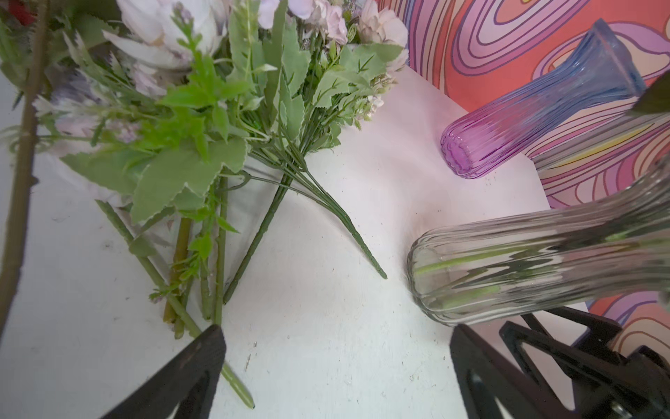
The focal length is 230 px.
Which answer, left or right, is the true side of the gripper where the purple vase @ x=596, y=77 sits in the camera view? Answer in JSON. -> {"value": "right"}
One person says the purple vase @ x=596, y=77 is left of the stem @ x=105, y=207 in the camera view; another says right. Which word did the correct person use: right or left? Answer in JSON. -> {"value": "right"}
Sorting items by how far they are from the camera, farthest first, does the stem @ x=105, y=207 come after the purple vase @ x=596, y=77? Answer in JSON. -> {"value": "yes"}
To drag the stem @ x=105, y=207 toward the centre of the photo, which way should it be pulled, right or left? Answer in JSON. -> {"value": "right"}
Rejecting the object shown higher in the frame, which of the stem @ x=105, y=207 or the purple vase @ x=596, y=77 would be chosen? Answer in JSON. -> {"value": "the stem"}
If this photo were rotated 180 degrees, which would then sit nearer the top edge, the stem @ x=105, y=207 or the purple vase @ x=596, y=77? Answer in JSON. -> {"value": "the stem"}
